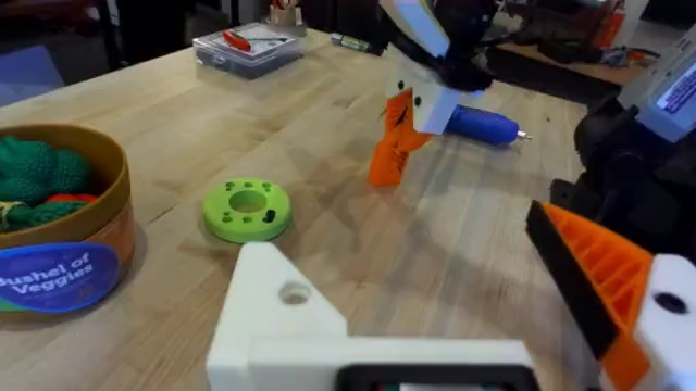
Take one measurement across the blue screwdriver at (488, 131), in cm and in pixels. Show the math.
Actual size ≈ 4.7 cm
Edges: (485, 142), (494, 113)
Apparent size = √((494 − 485)² + (142 − 113)²) = 30 px
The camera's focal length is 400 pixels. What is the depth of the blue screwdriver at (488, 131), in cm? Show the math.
Depth = focal length × actual size / apparent size = 400 × 4.7 / 30 = 62.7 cm
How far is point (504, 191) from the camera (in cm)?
52.8
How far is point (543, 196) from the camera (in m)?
0.533
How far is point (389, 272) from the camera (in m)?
0.381
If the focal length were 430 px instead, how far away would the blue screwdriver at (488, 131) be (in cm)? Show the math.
Depth = focal length × actual size / apparent size = 430 × 4.7 / 30 = 67.4 cm
